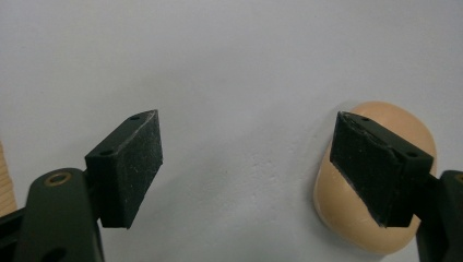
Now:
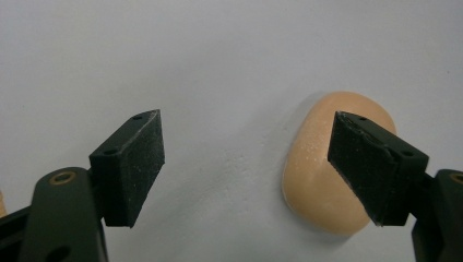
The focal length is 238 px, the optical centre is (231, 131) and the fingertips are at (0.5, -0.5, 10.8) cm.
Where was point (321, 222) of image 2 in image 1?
[359, 238]
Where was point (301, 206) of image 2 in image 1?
[337, 219]
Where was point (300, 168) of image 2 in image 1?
[336, 178]
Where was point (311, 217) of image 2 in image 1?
[348, 232]
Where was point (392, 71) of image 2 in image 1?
[423, 85]
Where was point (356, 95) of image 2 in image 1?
[391, 106]
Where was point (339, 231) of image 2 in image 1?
[377, 250]
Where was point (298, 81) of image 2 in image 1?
[327, 88]
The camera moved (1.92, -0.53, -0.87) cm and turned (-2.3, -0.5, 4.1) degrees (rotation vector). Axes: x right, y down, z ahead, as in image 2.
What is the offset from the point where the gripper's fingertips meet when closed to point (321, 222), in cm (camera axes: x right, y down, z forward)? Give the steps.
Match in image 1: (359, 238)
Lens distortion: small
Corrected for the turn = (359, 238) rotated by (2.3, 0.5, -4.1) degrees = (366, 218)
Shift in x = 366 - 321 = 45 px
Pixels from centre = 366 - 231 = 135 px
Depth = (focal length × move right - pixels from centre × move ahead) / shift = (238 × 1.92 - 135 × (-0.87)) / 45 = (456.96 - (-117.45)) / 45 = 574.41 / 45 = 12.8 cm
Right of the camera = (x - centre x) × depth / focal length = (321 - 231) × 12.8 / 238 = 4.8 cm
Down from the camera = (y - centre y) × depth / focal length = (222 - 131) × 12.8 / 238 = 4.9 cm
Offset = (right, down, depth) - fingertips = (4.8, 4.9, 12.8) - (0.5, -0.5, 10.8) = (4.3, 5.4, 2.0) cm
Is that point where the fingertips would close? no
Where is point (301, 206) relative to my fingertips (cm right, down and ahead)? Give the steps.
Match in image 1: (337, 219)
Lens distortion: small
Corrected for the turn = (337, 219) rotated by (2.3, 0.5, -4.1) degrees = (344, 201)
Shift in x = 344 - 301 = 43 px
Pixels from centre = 344 - 231 = 113 px
Depth = (focal length × move right - pixels from centre × move ahead) / shift = (238 × 1.92 - 113 × (-0.87)) / 43 = (456.96 - (-98.31)) / 43 = 555.27 / 43 = 12.9 cm
Right of the camera = (x - centre x) × depth / focal length = (301 - 231) × 12.9 / 238 = 3.8 cm
Down from the camera = (y - centre y) × depth / focal length = (206 - 131) × 12.9 / 238 = 4.1 cm
Offset = (right, down, depth) - fingertips = (3.8, 4.1, 12.9) - (0.5, -0.5, 10.8) = (3.3, 4.6, 2.1) cm
Is that point where the fingertips would close? no
